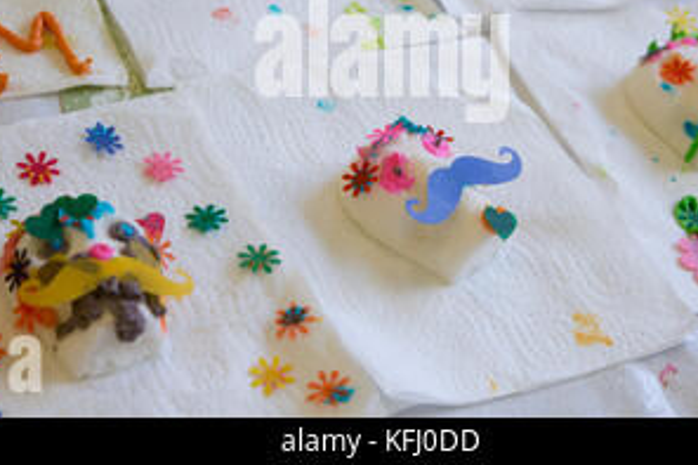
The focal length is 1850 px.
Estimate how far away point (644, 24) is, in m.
1.085
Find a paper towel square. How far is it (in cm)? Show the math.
Location: (413, 300)
Edges: (187, 93), (673, 343)
Size in pixels = sqrt((673 - 187)^2 + (343 - 93)^2) = 547 px
True size: about 27.1 cm
Distance = focal length * true size / size in pixels = 1850 * 27.1 / 547 = 91.7 cm
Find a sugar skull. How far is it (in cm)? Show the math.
Location: (90, 284)
Edges: (27, 220), (159, 350)
Size in pixels = sqrt((159 - 27)^2 + (350 - 220)^2) = 185 px
True size: about 8.2 cm
Distance = focal length * true size / size in pixels = 1850 * 8.2 / 185 = 82.0 cm
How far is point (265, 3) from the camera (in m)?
1.021
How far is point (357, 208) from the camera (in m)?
0.916
